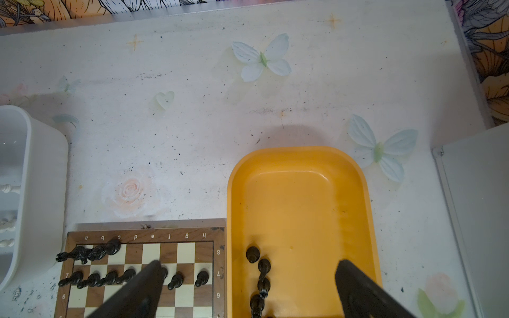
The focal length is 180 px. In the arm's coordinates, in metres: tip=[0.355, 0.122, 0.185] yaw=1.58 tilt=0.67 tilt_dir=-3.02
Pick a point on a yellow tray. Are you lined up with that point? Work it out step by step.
Yellow tray: at (299, 208)
Where the gripper would land if lowered vertically: (257, 228)
Error right in the image ≈ 0.062 m
Error up in the image ≈ 0.027 m
Image right, in the arm's axes = (cos(yaw), sin(yaw)) = (cos(1.58), sin(1.58)) = (-0.009, 1.000)
Image up, in the arm's axes = (-sin(yaw), cos(yaw)) = (-1.000, -0.009)
Move = error right * image right + error up * image up = 0.062 * (-0.009, 1.000) + 0.027 * (-1.000, -0.009) = (-0.028, 0.062) m
Goal = tip + move = (0.355, 0.122) + (-0.028, 0.062) = (0.327, 0.184) m
Distance to move = sqrt((-0.028)^2 + 0.062^2) = 0.068 m
Lined up (within 0.02 m)? 0.068 >= 0.02, so no
